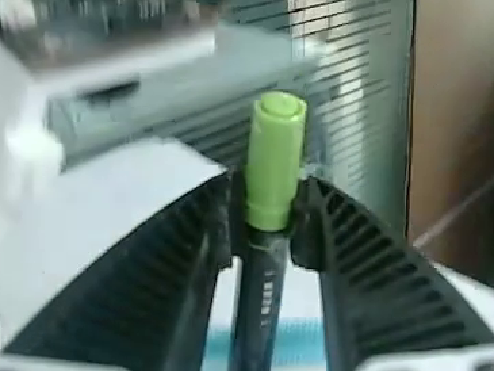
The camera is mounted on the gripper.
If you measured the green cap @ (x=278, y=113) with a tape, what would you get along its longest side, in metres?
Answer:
0.03m.
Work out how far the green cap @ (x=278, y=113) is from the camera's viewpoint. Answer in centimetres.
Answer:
13cm.
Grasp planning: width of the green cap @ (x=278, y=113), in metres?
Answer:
0.01m.
